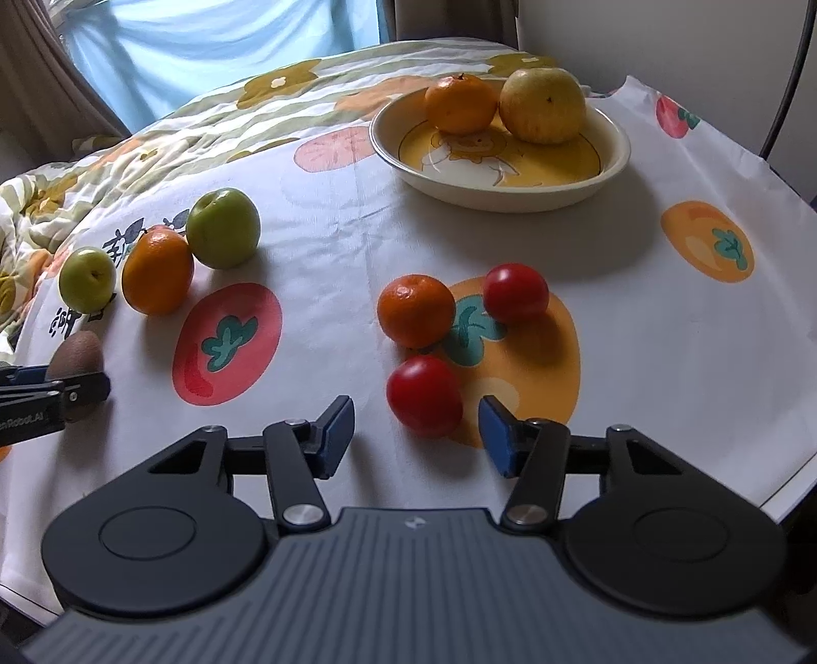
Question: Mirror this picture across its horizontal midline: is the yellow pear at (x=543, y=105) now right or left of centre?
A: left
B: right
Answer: B

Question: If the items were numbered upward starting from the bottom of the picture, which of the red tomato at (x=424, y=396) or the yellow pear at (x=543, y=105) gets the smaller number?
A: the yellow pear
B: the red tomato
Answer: B

